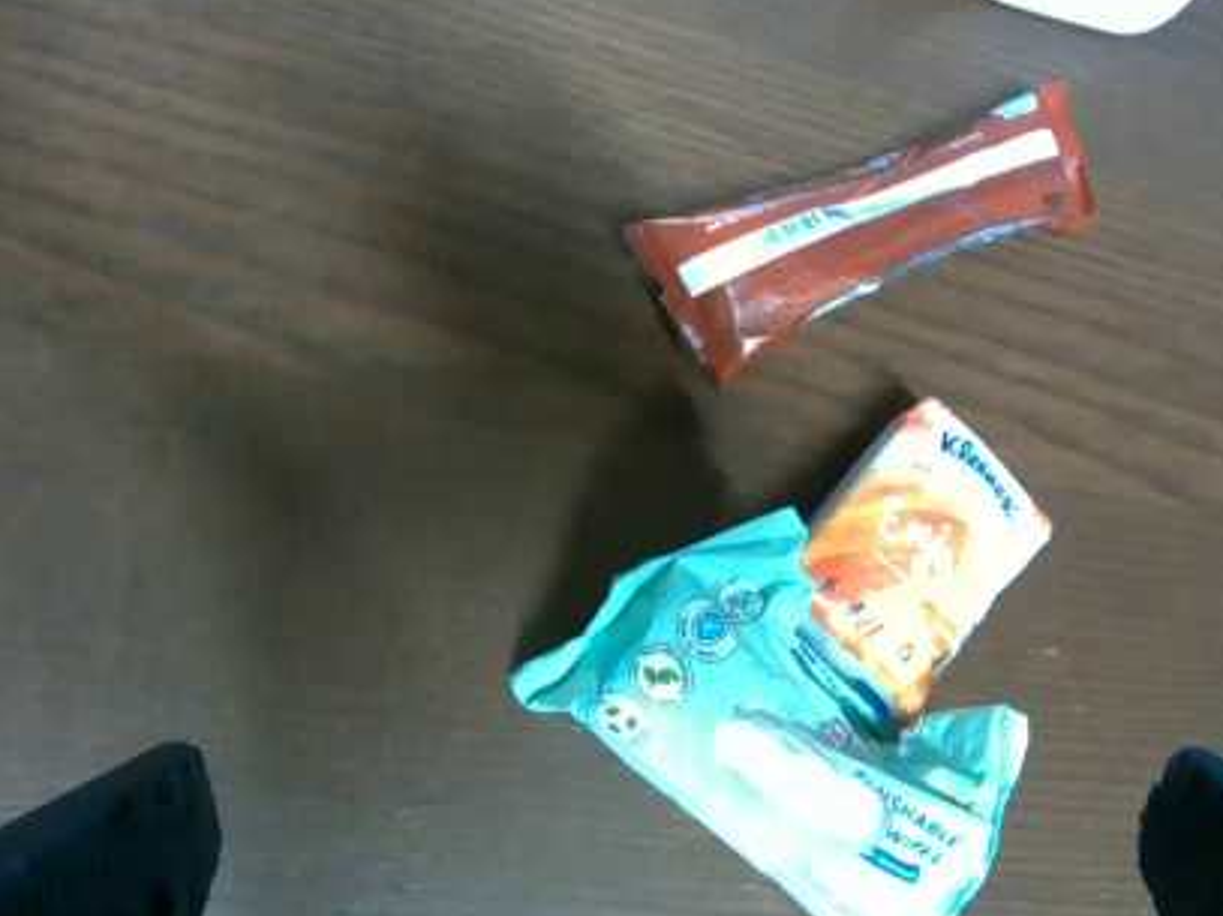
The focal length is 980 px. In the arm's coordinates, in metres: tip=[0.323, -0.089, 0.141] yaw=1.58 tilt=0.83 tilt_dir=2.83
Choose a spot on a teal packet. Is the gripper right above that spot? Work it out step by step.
Teal packet: at (857, 815)
Spot straight below the gripper: (461, 791)
Gap right in the image ≈ 0.080 m
Gap up in the image ≈ -0.004 m
Image right, in the arm's axes = (cos(yaw), sin(yaw)) = (cos(1.58), sin(1.58)) = (-0.009, 1.000)
Image up, in the arm's axes = (-sin(yaw), cos(yaw)) = (-1.000, -0.009)
Move = gap right × image right + gap up × image up = 0.080 × (-0.009, 1.000) + (-0.004) × (-1.000, -0.009) = (0.003, 0.080) m
New position = tip + move = (0.323, -0.089) + (0.003, 0.080) = (0.326, -0.009) m
Length of the move = √(0.003² + 0.080²) = 0.080 m
Lined up (within 0.02 m)? 0.080 ≥ 0.02, so no
